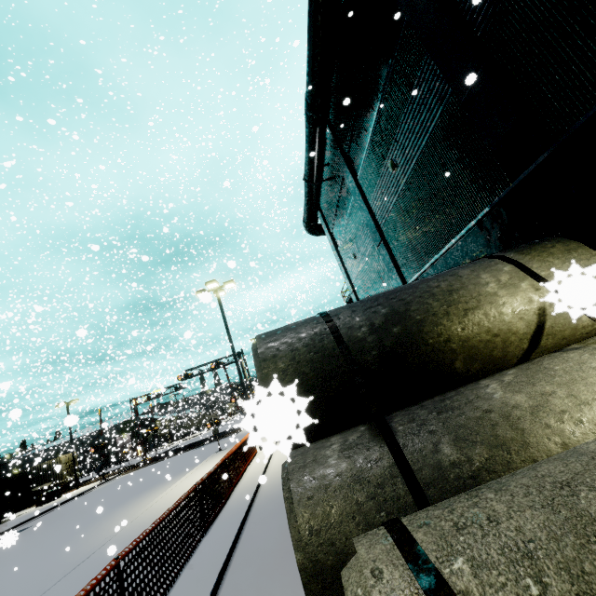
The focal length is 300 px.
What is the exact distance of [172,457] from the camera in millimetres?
33906

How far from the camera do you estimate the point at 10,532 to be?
346 centimetres

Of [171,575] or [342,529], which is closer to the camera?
[342,529]

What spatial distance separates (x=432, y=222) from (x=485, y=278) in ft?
19.8

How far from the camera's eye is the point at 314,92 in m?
12.4

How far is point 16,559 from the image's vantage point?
42.0 feet

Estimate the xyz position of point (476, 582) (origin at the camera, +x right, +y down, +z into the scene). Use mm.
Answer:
(705, 1125, 1179)

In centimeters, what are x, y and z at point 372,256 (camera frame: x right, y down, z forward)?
(406, -227, 1634)

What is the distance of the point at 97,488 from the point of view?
30.0 m

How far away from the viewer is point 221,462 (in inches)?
391

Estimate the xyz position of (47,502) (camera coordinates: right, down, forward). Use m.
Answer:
(-25.13, 20.55, 29.95)

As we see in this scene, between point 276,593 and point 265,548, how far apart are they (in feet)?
5.17

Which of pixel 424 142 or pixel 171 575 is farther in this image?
pixel 424 142

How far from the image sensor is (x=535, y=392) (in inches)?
133

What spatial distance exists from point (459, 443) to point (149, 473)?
3130 centimetres

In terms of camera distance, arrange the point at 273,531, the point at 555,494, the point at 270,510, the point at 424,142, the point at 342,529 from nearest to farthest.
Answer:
the point at 555,494
the point at 342,529
the point at 273,531
the point at 270,510
the point at 424,142

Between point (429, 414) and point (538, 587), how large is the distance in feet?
8.25

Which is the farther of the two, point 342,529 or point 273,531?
point 273,531

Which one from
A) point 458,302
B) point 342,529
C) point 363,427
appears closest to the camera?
point 342,529

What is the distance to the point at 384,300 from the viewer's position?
4781 millimetres

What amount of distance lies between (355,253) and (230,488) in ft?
44.9

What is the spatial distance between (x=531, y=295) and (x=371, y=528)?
388 centimetres

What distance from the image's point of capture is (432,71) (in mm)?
7879
